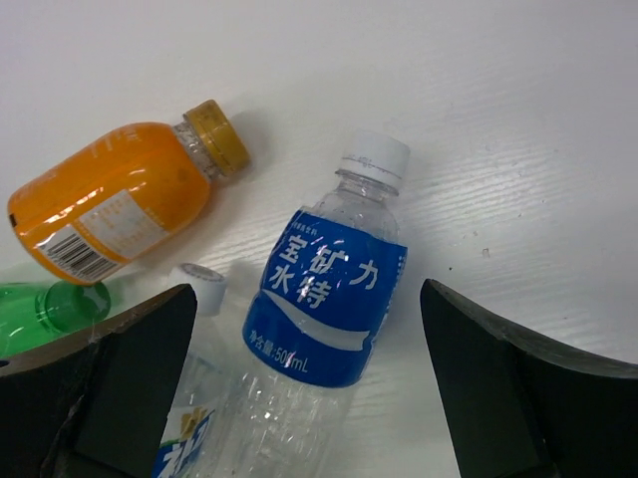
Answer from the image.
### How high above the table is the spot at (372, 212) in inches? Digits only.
1.8

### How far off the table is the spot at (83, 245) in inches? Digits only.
2.4

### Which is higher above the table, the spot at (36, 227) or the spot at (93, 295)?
spot at (36, 227)

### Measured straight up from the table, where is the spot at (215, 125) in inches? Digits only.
1.5

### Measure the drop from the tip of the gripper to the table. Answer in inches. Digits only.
3.1

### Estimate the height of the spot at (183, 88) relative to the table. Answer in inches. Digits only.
0.0

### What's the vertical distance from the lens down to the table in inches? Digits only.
8.8

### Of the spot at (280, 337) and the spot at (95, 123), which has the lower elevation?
spot at (95, 123)

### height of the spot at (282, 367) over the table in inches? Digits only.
2.5

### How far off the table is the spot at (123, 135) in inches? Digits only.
2.2

